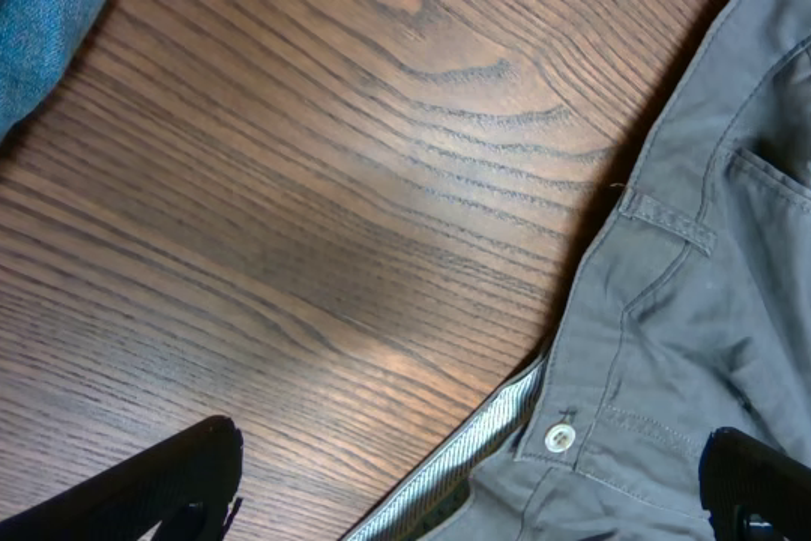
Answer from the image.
From the camera's view, if a tape measure were pulled out from the blue denim located at (41, 27) to reach the gripper, which way would it extend, right or left?

Right.

Mirror this picture across its vertical midline: is the grey shorts located at (759, 322) now right or left of centre?

Left.

